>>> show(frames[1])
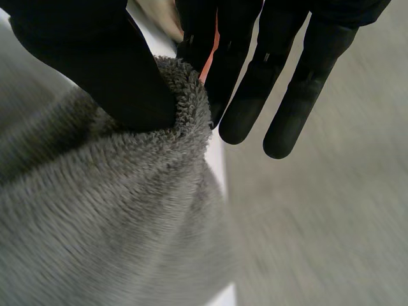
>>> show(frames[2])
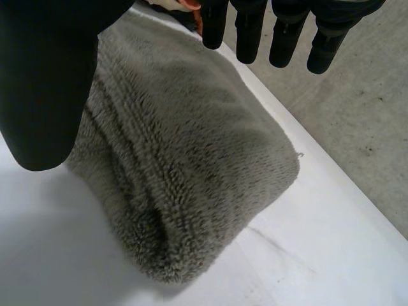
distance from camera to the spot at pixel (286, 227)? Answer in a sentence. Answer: The spot at pixel (286, 227) lies at roughly 23.7 centimetres from the camera.
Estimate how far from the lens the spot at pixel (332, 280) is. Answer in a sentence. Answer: From where the picture was taken, the spot at pixel (332, 280) is about 22.4 centimetres away.
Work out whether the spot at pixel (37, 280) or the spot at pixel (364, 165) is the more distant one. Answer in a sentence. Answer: Of the spot at pixel (37, 280) and the spot at pixel (364, 165), the one farther from the camera is the spot at pixel (364, 165).
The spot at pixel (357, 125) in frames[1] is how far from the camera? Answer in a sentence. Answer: The z-distance from the camera to the spot at pixel (357, 125) in frames[1] is 60.9 centimetres.
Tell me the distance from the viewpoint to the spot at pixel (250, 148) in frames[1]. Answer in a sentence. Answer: Along the camera's viewing axis, the spot at pixel (250, 148) in frames[1] is 70.8 centimetres out.
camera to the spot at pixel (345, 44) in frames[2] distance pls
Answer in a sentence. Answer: Looking through the camera, the spot at pixel (345, 44) in frames[2] is about 60.7 centimetres away.
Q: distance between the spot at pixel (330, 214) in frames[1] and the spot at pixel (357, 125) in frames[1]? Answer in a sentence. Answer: Measured point to point, the spot at pixel (330, 214) in frames[1] and the spot at pixel (357, 125) in frames[1] are 22.9 centimetres apart.
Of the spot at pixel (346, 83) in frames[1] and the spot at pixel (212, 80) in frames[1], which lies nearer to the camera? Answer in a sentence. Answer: Checking the spot at pixel (346, 83) in frames[1] against the spot at pixel (212, 80) in frames[1], the one with less depth is the spot at pixel (212, 80) in frames[1].
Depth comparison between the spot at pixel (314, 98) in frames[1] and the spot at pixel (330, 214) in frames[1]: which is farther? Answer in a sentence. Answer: Between the spot at pixel (314, 98) in frames[1] and the spot at pixel (330, 214) in frames[1], the more distant from the lens is the spot at pixel (330, 214) in frames[1].
